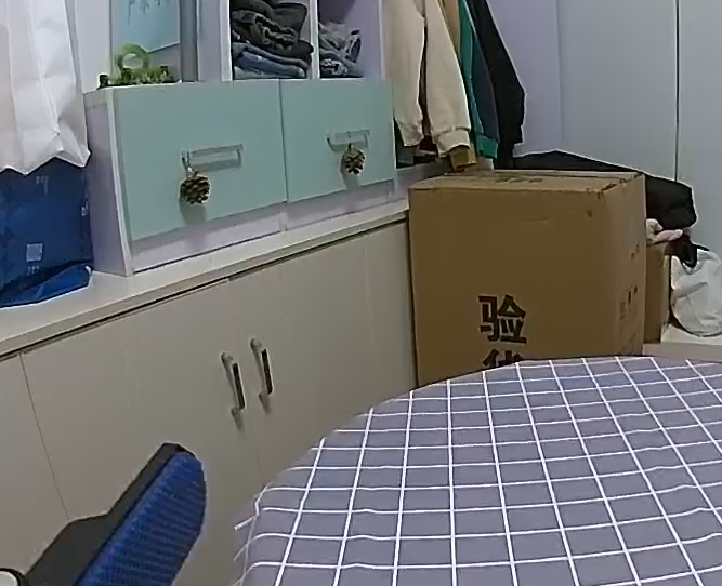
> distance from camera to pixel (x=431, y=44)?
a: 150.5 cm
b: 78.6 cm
a
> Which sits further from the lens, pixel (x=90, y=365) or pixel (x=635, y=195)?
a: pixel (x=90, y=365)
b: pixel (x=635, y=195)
b
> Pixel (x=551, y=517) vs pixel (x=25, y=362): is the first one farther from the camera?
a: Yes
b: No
b
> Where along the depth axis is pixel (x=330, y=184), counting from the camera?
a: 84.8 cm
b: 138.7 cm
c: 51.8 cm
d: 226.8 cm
b
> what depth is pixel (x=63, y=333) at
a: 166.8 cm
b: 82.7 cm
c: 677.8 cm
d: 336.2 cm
b
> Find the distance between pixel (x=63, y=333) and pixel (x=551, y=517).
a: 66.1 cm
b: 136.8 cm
a
